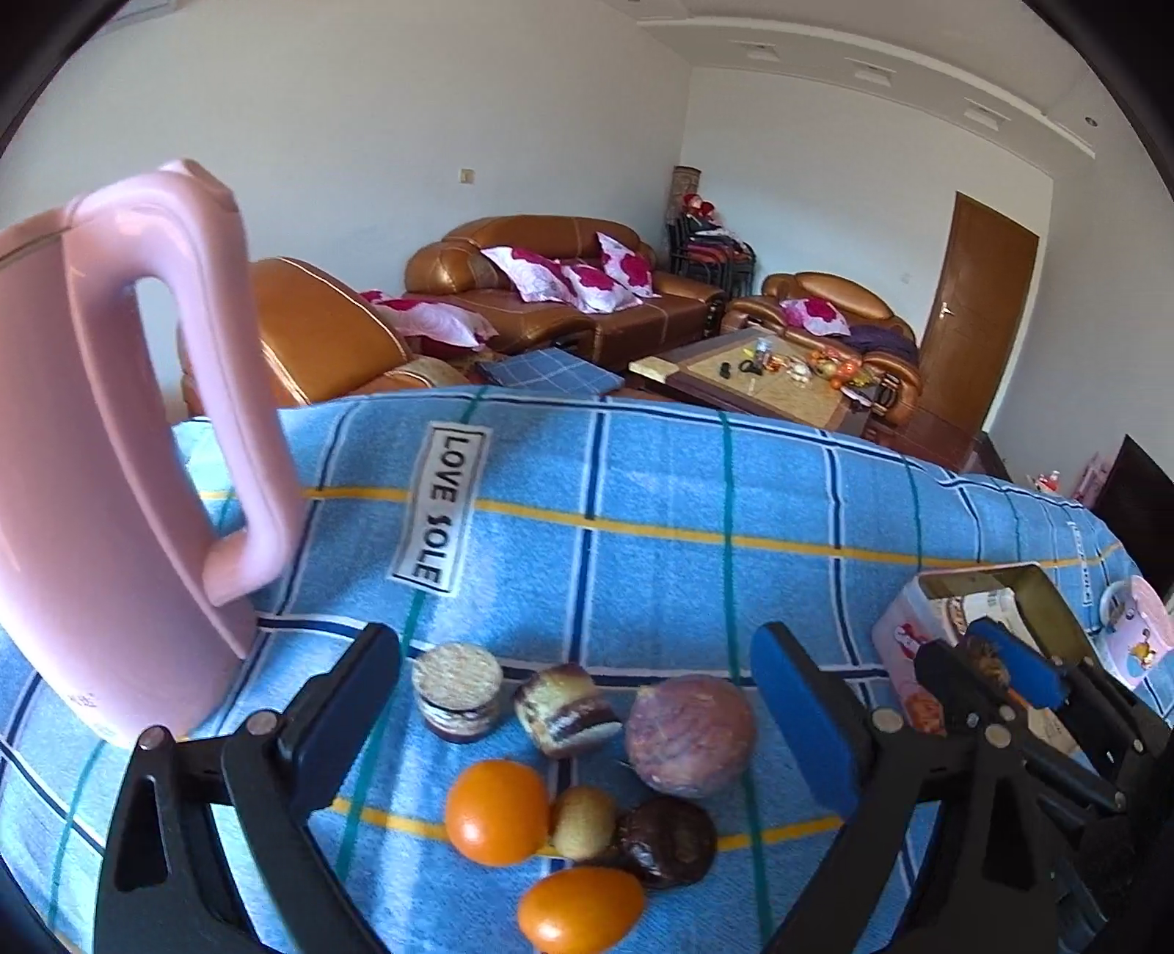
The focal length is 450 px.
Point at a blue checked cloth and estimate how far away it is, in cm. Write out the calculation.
Pixel: (548, 369)
Edges: (486, 361), (622, 380)
Size in pixels = sqrt((622 - 486)**2 + (380 - 361)**2) = 137 px
True size ~ 41.4 cm
Depth = focal length * true size / size in pixels = 450 * 41.4 / 137 = 136.0 cm
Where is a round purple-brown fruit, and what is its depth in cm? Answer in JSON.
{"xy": [690, 733], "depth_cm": 13.1}
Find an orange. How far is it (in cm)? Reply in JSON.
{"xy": [499, 806], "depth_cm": 11.5}
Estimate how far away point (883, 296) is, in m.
2.93
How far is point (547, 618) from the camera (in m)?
0.21
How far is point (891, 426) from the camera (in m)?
2.52
